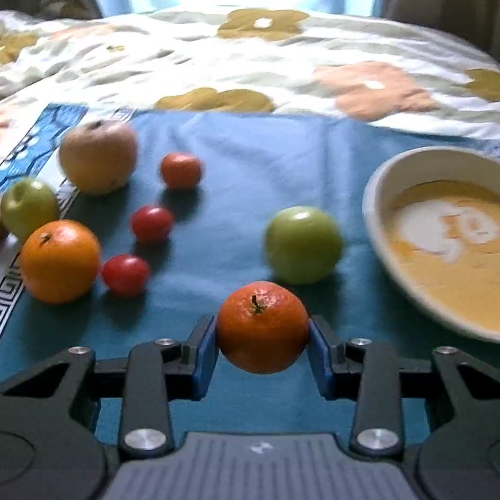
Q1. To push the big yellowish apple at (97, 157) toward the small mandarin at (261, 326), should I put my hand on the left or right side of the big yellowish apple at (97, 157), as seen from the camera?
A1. Left.

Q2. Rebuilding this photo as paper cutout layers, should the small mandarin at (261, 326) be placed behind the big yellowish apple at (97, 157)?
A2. No.

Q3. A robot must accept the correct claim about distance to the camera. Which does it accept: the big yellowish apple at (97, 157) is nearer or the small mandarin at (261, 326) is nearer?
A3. The small mandarin is nearer.

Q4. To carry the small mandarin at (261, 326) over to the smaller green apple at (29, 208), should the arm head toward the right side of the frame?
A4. No.

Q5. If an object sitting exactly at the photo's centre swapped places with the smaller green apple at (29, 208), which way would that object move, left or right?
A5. Left.

